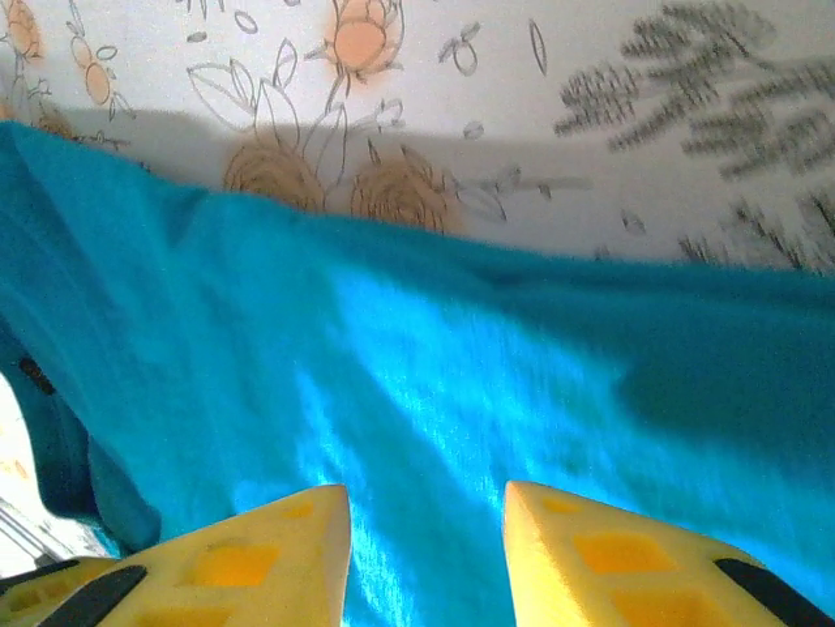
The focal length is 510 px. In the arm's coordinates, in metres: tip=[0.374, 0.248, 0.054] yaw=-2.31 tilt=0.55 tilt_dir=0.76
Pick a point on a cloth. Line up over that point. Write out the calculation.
Cloth: at (242, 352)
Going straight down, the gripper lands at: (478, 443)
Gap right in the image ≈ -0.064 m
Gap up in the image ≈ 0.009 m
Image right, in the arm's axes = (cos(yaw), sin(yaw)) = (cos(-2.31), sin(-2.31)) = (-0.674, -0.739)
Image up, in the arm's axes = (-sin(yaw), cos(yaw)) = (0.739, -0.674)
Move = gap right × image right + gap up × image up = -0.064 × (-0.674, -0.739) + 0.009 × (0.739, -0.674) = (0.050, 0.041) m
Target = tip + move = (0.374, 0.248) + (0.050, 0.041) = (0.424, 0.289) m
Length of the move = √(0.050² + 0.041²) = 0.065 m
Lined up to begin with (within 0.02 m)? 0.065 ≥ 0.02, so no
